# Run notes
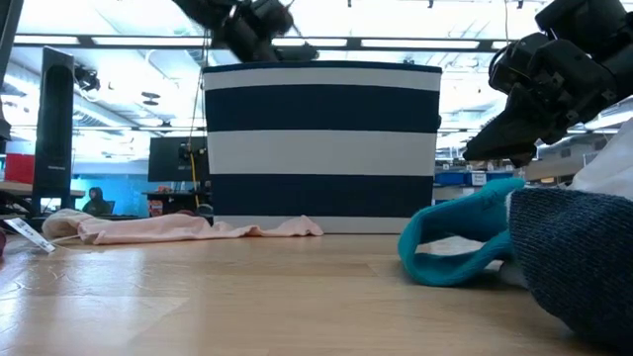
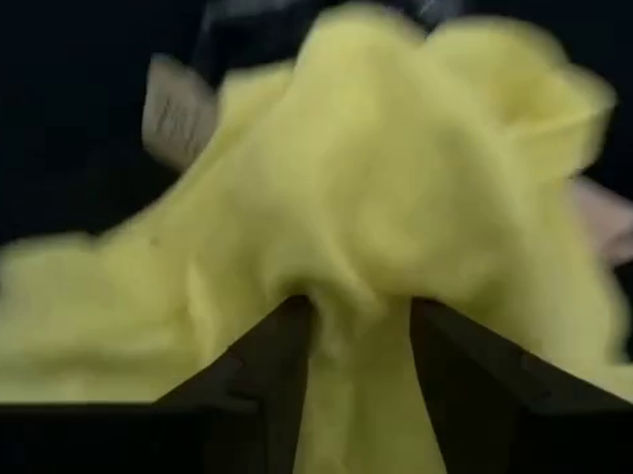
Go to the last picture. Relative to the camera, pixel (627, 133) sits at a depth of twenty centimetres.
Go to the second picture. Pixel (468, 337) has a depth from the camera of eight centimetres.
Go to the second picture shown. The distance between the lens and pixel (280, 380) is seven centimetres.
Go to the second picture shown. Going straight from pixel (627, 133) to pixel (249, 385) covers twenty-three centimetres.
